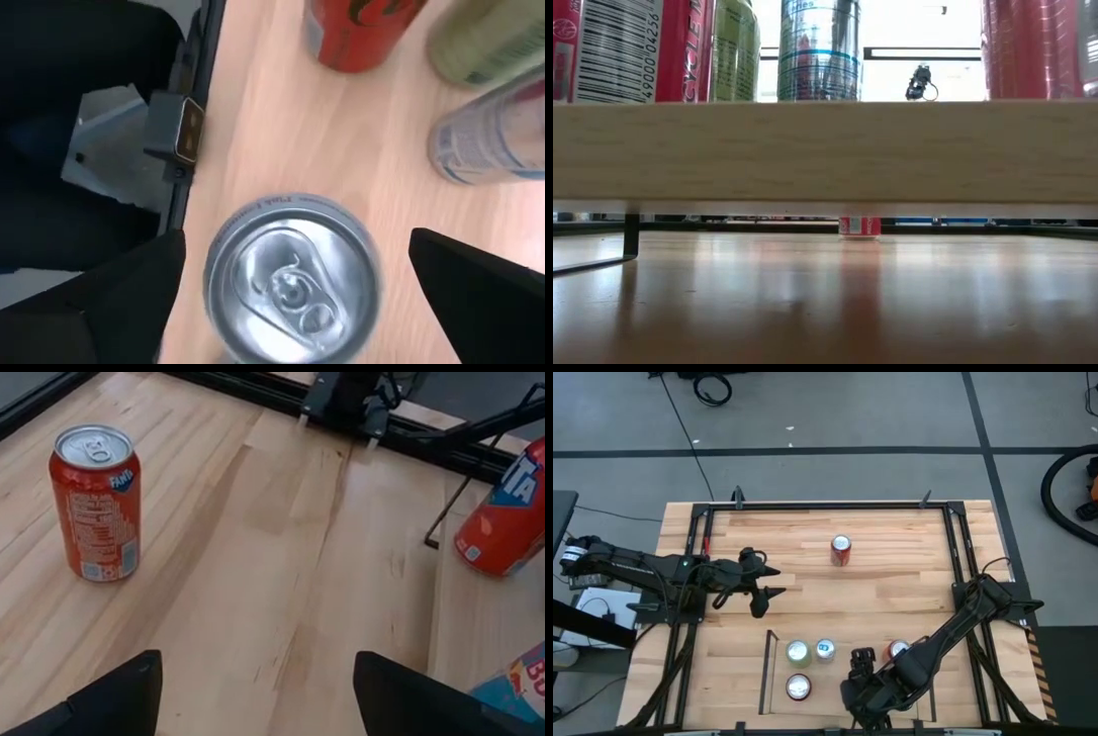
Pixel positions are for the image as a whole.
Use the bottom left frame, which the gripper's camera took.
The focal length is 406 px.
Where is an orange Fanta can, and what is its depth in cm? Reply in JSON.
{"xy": [95, 503], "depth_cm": 28.9}
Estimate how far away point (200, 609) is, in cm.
36.6
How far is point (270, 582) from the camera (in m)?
0.399
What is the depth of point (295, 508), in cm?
47.7
